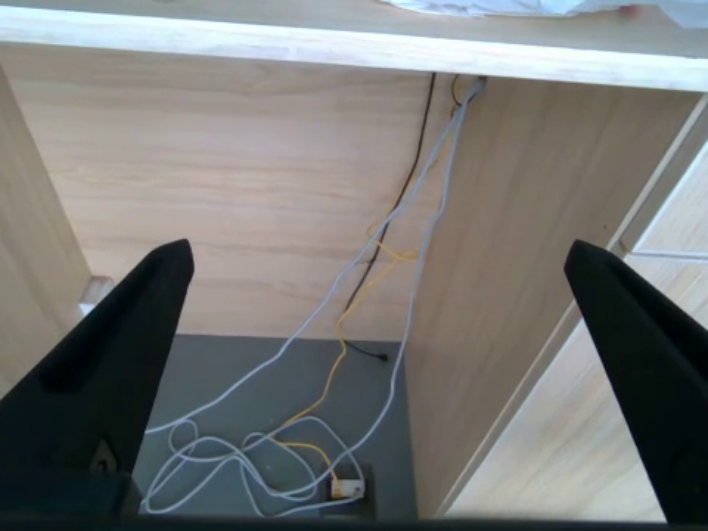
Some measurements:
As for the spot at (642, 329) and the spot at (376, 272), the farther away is the spot at (376, 272).
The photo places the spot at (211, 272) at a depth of 1.044 metres.
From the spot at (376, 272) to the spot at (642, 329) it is 0.934 metres.
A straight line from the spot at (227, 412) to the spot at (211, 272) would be 0.310 metres long.
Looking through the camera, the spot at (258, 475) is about 0.992 metres away.
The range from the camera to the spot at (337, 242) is 0.975 metres.
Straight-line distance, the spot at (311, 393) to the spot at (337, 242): 0.362 metres.
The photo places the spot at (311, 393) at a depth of 1.106 metres.
